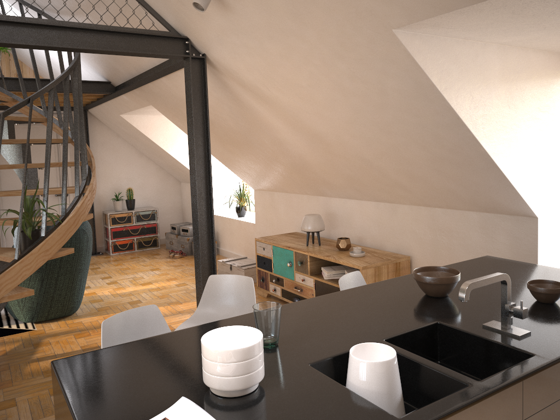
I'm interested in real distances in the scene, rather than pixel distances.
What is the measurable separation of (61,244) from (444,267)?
2.85 m

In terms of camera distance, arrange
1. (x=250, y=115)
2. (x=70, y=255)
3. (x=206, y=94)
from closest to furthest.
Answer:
(x=206, y=94)
(x=250, y=115)
(x=70, y=255)

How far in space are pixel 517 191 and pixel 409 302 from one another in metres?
1.48

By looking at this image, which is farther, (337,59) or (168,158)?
(168,158)

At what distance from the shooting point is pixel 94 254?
26.1 ft

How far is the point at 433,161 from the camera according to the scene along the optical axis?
3368 millimetres

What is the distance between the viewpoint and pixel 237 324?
194 centimetres

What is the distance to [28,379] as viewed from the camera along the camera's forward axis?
3.55m

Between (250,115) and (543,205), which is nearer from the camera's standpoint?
(543,205)

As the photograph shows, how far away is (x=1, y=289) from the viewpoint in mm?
3350

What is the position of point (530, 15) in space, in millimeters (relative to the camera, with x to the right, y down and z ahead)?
(1176, -820, 2277)

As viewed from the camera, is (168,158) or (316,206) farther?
(168,158)

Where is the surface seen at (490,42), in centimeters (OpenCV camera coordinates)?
(125, -87, 288)

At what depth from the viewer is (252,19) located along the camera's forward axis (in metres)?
3.07

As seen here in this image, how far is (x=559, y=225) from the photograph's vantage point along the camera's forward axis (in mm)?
3432

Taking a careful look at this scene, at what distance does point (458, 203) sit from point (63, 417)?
10.1 feet

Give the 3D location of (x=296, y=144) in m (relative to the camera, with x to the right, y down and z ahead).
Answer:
(0.15, -0.41, 4.42)

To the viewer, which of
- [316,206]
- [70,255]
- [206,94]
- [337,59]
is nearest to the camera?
[337,59]

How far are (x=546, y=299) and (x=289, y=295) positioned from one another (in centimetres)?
311

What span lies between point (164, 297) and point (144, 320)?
320 cm

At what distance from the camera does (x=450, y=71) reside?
273cm

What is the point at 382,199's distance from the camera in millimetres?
4459

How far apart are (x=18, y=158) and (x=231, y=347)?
12.7 ft
